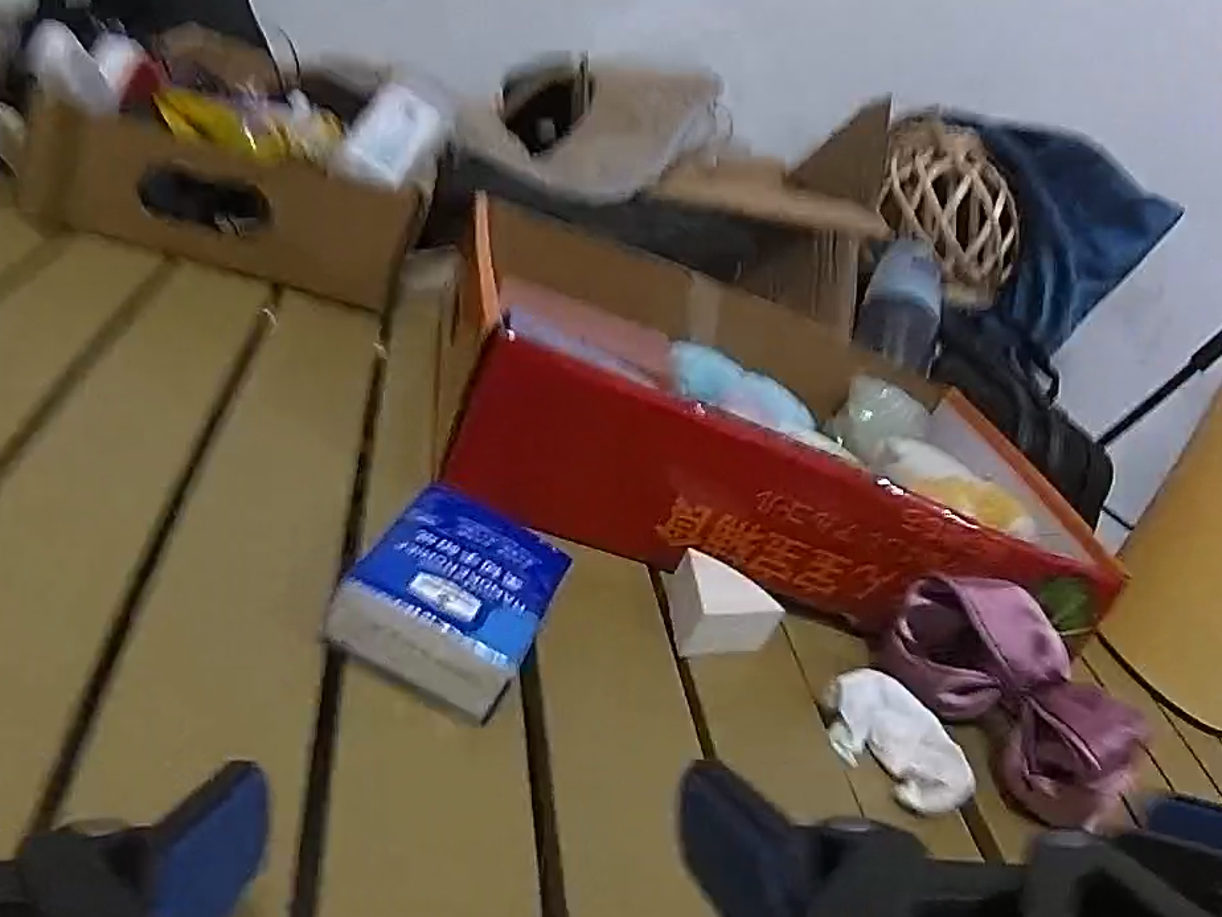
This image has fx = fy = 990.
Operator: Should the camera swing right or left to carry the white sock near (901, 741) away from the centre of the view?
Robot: left
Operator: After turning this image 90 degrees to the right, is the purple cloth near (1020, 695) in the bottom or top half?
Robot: bottom
